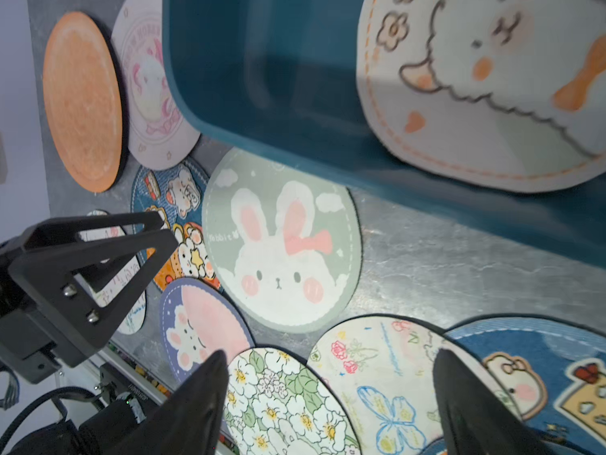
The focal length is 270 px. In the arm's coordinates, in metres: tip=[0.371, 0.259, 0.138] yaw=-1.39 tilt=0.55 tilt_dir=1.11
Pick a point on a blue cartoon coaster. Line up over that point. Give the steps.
Blue cartoon coaster: at (592, 395)
Where the gripper would land: (401, 265)
Offset right in the image ≈ 0.116 m
Offset up in the image ≈ -0.060 m
Image right, in the arm's axes = (cos(yaw), sin(yaw)) = (cos(-1.39), sin(-1.39)) = (0.180, -0.984)
Image up, in the arm's axes = (-sin(yaw), cos(yaw)) = (0.984, 0.180)
Move = offset right × image right + offset up × image up = 0.116 × (0.180, -0.984) + (-0.060) × (0.984, 0.180) = (-0.038, -0.125) m
New position = tip + move = (0.371, 0.259) + (-0.038, -0.125) = (0.333, 0.134) m
Distance to move = √((-0.038)² + (-0.125)²) = 0.131 m
Lined up already (within 0.02 m)? 0.131 ≥ 0.02, so no
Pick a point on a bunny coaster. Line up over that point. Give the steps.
Bunny coaster: at (280, 217)
Where the gripper would land: (401, 265)
Offset right in the image ≈ -0.109 m
Offset up in the image ≈ 0.027 m
Image right, in the arm's axes = (cos(yaw), sin(yaw)) = (cos(-1.39), sin(-1.39)) = (0.180, -0.984)
Image up, in the arm's axes = (-sin(yaw), cos(yaw)) = (0.984, 0.180)
Move = offset right × image right + offset up × image up = -0.109 × (0.180, -0.984) + 0.027 × (0.984, 0.180) = (0.007, 0.112) m
New position = tip + move = (0.371, 0.259) + (0.007, 0.112) = (0.378, 0.371) m
Distance to move = √(0.007² + 0.112²) = 0.112 m
Lined up already (within 0.02 m)? 0.112 ≥ 0.02, so no
